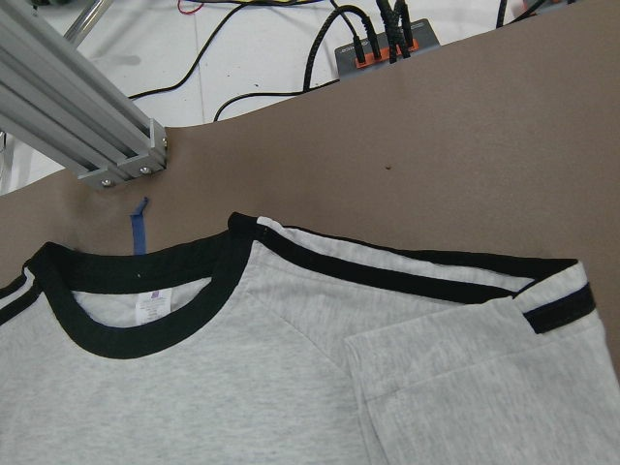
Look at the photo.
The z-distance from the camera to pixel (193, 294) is 11.7 inches.
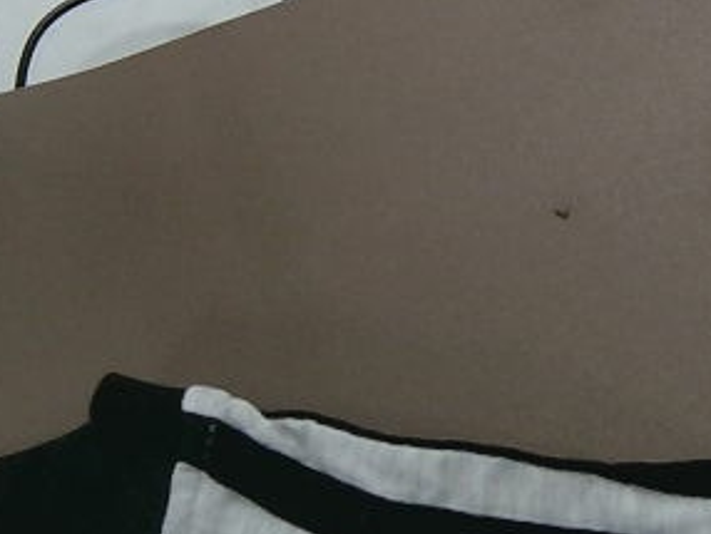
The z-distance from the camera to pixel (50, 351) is 10.7 inches.
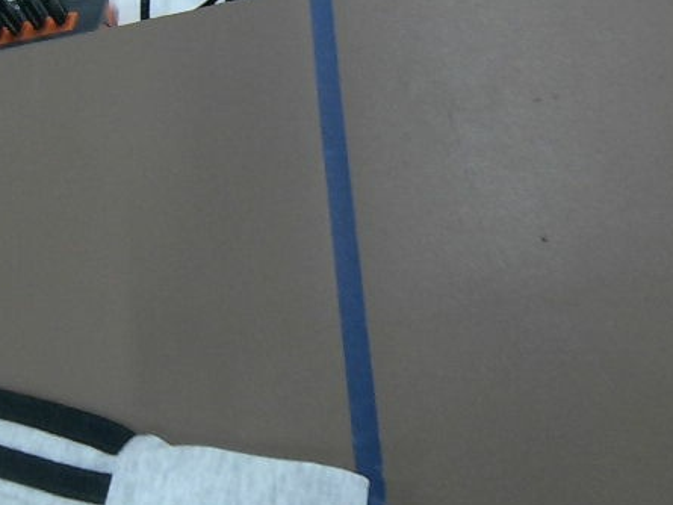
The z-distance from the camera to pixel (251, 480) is 10.0 inches.
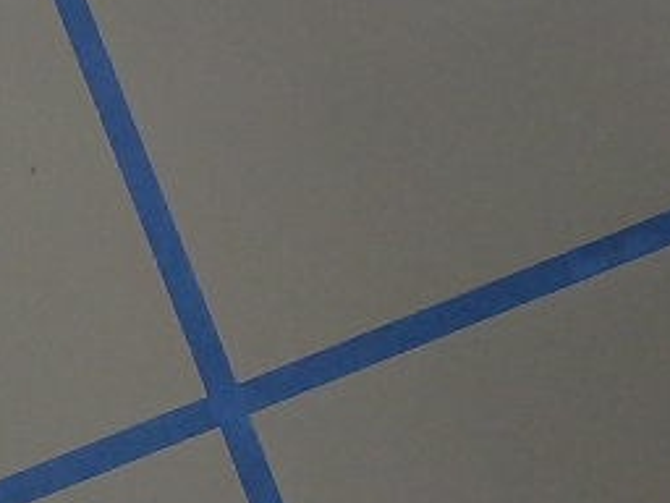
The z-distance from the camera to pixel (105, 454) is 15.5 inches.
